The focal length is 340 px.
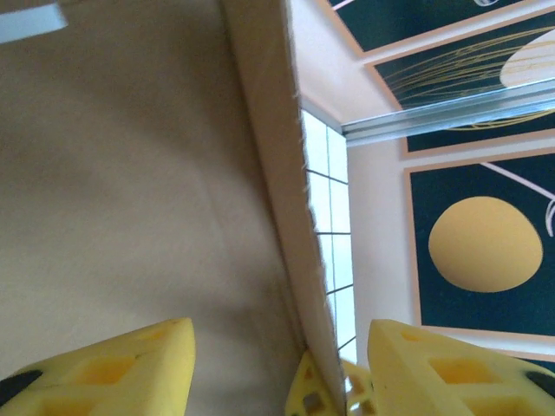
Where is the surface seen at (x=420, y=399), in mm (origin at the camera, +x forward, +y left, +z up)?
(63, -27, -35)

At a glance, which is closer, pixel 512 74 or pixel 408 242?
pixel 512 74

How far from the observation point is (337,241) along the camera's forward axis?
2.048 ft

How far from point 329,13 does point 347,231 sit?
0.394 metres

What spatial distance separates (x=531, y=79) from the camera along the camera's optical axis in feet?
1.853

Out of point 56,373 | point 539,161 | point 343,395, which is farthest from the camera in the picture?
point 539,161

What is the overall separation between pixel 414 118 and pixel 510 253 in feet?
1.007

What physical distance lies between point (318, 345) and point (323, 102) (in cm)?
52.0

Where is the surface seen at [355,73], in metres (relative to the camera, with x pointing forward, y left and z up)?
(0.522, -0.123, 0.209)

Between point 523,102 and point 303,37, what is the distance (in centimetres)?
44.0

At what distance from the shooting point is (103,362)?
0.072 m

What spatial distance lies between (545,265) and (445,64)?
0.384m

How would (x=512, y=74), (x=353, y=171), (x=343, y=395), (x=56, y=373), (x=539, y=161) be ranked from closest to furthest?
(x=56, y=373)
(x=343, y=395)
(x=512, y=74)
(x=539, y=161)
(x=353, y=171)

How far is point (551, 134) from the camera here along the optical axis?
59.1 cm

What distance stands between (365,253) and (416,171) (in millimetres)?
201

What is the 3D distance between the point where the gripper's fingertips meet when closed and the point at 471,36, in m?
0.498

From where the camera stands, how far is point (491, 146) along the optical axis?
0.635 meters

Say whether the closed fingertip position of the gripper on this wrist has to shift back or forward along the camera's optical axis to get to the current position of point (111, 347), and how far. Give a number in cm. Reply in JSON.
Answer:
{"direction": "back", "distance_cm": 2.0}

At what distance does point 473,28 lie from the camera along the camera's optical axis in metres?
0.421

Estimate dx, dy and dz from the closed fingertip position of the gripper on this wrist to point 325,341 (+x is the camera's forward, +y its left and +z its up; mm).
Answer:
(71, -23, -29)

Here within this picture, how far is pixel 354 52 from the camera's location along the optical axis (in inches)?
18.30

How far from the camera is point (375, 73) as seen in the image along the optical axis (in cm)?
52.6

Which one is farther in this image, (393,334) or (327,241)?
(327,241)

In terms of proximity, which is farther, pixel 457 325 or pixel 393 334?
pixel 457 325

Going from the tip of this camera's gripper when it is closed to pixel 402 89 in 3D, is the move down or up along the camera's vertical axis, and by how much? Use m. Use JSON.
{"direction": "up", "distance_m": 0.241}

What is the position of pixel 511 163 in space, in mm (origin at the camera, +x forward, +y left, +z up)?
(618, -428, 85)

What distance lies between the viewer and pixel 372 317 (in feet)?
2.342
